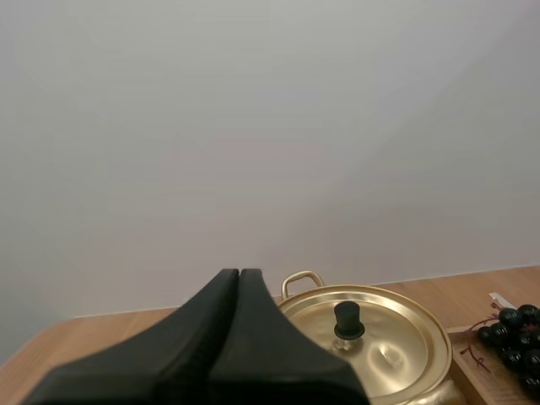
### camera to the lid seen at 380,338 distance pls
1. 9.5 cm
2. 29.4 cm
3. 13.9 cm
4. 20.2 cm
2.

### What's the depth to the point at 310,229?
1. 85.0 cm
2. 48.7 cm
2.

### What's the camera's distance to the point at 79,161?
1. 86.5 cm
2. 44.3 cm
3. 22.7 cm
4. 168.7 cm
2.

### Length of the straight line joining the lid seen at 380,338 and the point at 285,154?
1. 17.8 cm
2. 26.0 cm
2.

